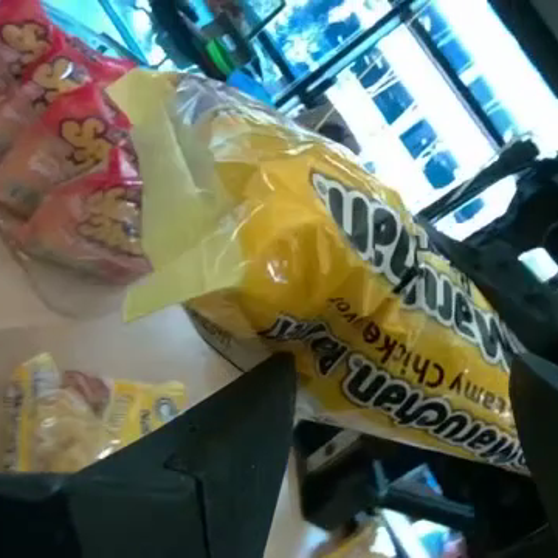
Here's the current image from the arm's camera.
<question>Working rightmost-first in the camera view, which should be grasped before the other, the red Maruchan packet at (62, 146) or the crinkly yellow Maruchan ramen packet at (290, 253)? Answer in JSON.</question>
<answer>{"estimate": "the crinkly yellow Maruchan ramen packet"}</answer>
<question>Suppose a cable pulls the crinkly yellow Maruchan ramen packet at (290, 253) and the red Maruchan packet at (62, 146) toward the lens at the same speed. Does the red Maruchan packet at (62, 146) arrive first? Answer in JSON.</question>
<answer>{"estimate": "no"}</answer>
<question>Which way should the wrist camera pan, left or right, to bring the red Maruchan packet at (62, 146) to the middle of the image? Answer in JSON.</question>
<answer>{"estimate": "left"}</answer>
